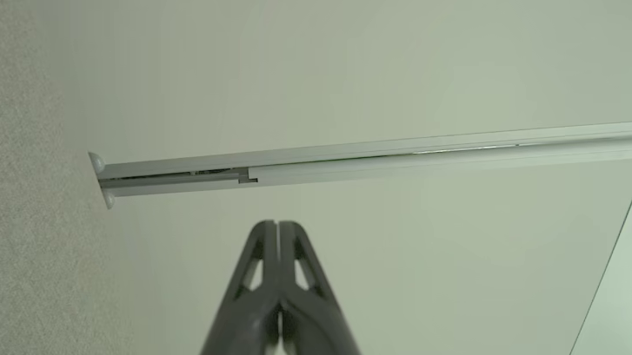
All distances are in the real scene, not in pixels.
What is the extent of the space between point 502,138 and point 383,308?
1.489 feet

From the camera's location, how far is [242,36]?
25.82 inches

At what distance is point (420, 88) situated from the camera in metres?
0.738

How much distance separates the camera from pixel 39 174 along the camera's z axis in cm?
28.1

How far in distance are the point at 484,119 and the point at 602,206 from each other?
1.223 feet

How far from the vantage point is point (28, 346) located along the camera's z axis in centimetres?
23.4

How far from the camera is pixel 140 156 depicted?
72.5 centimetres

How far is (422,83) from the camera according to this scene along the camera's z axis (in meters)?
0.734

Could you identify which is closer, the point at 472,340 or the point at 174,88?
the point at 174,88

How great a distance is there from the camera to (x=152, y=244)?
0.810 meters

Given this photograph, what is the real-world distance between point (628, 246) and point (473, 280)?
0.364 m

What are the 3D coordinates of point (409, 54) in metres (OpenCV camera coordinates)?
(0.152, -0.199, 0.708)

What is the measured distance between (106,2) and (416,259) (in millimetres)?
749

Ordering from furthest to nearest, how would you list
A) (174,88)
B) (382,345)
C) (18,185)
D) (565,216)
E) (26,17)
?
(382,345) → (565,216) → (174,88) → (26,17) → (18,185)

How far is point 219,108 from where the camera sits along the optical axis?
0.704 m

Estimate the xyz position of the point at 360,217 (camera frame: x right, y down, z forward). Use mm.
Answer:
(89, 80, 849)

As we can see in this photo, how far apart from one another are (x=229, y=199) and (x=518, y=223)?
60.4 centimetres

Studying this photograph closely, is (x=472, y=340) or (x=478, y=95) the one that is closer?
(x=478, y=95)

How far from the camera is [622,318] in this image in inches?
43.65

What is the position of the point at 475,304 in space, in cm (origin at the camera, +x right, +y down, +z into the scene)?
(38.0, 30.2, 101.1)

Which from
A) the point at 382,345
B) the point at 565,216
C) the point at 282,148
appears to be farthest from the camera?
the point at 382,345

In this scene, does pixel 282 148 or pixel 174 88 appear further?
pixel 282 148

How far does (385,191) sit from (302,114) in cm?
22.9
